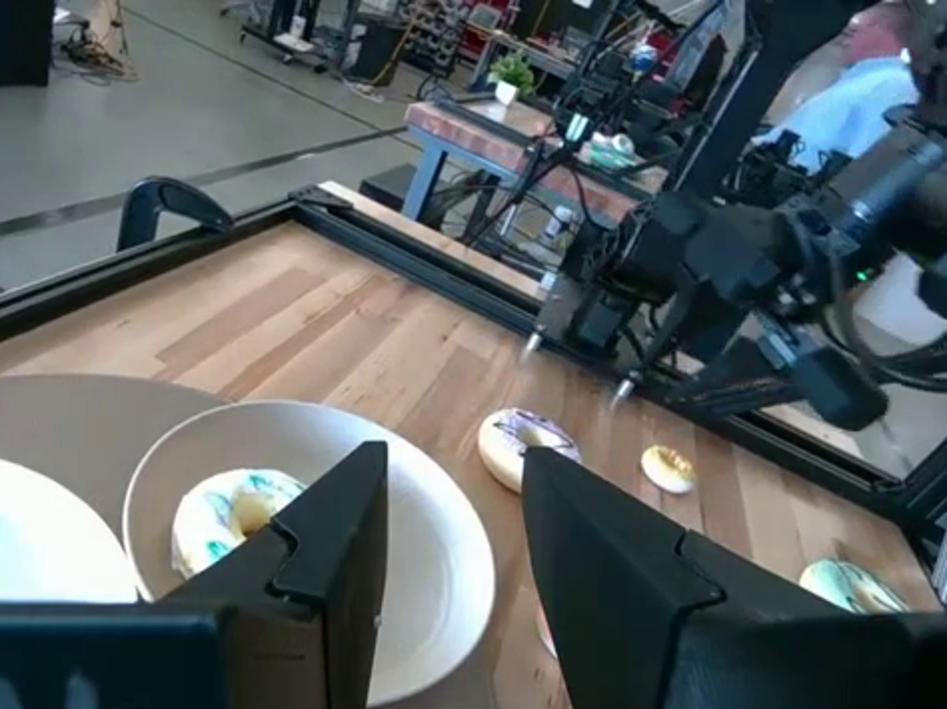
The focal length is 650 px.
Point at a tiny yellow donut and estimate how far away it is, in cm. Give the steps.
Pixel: (670, 470)
Endpoints: (645, 451), (691, 488)
Size in pixels = sqrt((691 - 645)^2 + (488 - 451)^2) = 59 px
True size: about 5.1 cm
Depth = focal length * true size / size in pixels = 650 * 5.1 / 59 = 56.2 cm
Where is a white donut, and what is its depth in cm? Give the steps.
Pixel: (230, 506)
Endpoints: (173, 549), (275, 470)
Size in pixels = sqrt((275 - 173)^2 + (549 - 470)^2) = 129 px
True size: about 6.8 cm
Depth = focal length * true size / size in pixels = 650 * 6.8 / 129 = 34.3 cm
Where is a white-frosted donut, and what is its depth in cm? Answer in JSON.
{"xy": [514, 430], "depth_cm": 51.2}
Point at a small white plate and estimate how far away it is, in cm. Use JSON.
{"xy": [292, 438], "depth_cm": 41.7}
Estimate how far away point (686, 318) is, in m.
0.457
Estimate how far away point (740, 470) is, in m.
0.649
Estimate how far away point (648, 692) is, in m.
0.065
